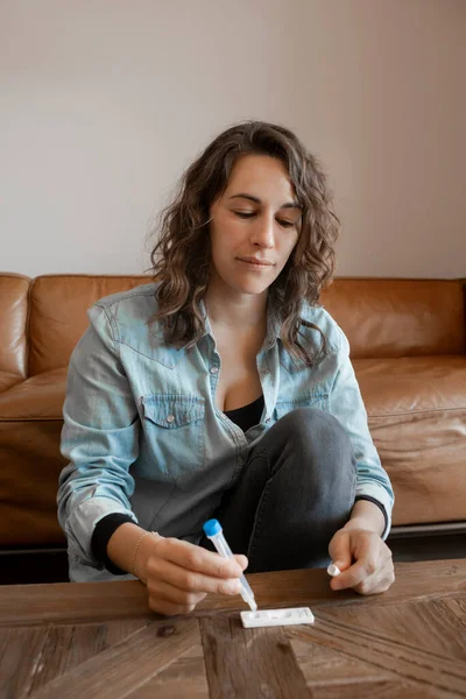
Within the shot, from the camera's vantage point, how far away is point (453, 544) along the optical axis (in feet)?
5.87

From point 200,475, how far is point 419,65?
215 centimetres

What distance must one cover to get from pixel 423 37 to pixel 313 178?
1.86 m

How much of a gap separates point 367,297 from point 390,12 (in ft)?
3.70

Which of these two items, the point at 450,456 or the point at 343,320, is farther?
the point at 343,320

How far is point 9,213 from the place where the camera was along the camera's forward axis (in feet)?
7.92

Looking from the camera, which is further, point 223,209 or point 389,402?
point 389,402

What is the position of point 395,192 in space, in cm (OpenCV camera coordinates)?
(65, -62, 265)

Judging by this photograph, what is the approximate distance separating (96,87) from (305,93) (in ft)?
2.57

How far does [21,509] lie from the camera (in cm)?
151

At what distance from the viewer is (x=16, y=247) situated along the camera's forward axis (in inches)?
95.7

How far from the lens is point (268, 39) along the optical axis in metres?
2.48

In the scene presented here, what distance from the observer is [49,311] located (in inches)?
83.4

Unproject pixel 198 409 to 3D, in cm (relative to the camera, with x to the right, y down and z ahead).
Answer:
(-5, 9, 104)

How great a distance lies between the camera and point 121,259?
248 cm

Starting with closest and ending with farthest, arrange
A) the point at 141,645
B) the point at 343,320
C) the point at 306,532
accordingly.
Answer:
the point at 141,645 → the point at 306,532 → the point at 343,320

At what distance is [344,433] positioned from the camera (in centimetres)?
99

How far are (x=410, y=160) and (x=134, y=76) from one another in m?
1.11

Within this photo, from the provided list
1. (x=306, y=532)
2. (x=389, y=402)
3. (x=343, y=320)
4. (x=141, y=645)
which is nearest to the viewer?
(x=141, y=645)

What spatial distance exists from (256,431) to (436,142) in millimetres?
1984

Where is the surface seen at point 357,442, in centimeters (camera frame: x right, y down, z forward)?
(20, 15, 108)

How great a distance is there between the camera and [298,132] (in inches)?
100

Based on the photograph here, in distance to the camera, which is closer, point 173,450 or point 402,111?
point 173,450
